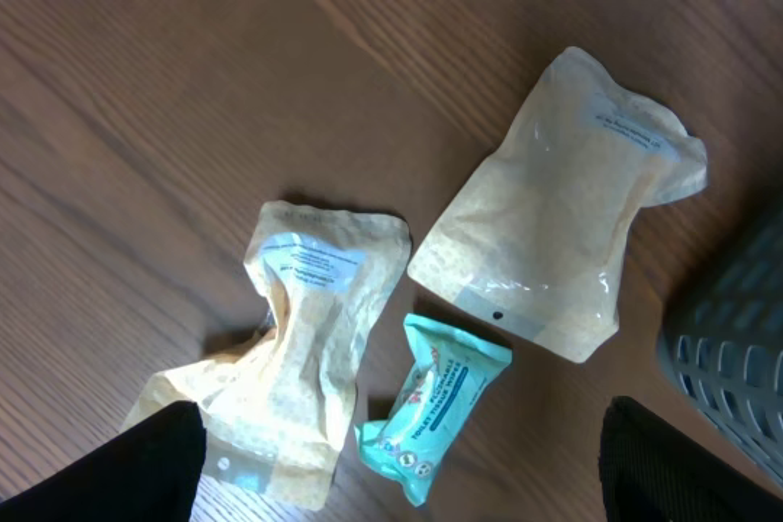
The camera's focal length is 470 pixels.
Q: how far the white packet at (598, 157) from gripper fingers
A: 29.9 centimeters
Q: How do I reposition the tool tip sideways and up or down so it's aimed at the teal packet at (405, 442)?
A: right by 2.2 centimeters; down by 18.3 centimeters
